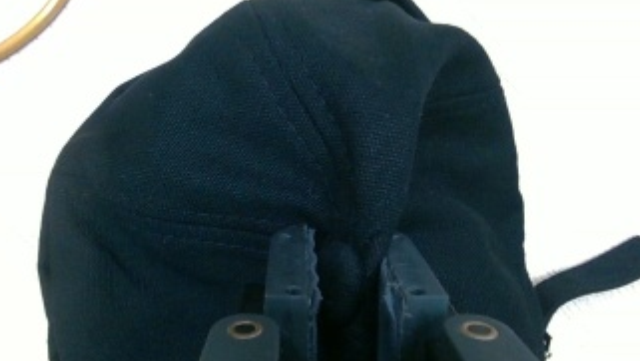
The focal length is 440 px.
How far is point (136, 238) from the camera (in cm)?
11.2
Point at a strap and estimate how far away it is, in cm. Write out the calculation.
Position in the image: (607, 264)
Opposite edges: (593, 258), (609, 290)
Apparent span = √((609 - 593)² + (290 - 258)²) = 36 px
Real span ≈ 1.6 cm
Distance from the camera = focal length × real span / apparent span = 440 × 1.6 / 36 = 19.6 cm
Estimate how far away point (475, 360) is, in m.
0.062
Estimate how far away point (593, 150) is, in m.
0.197
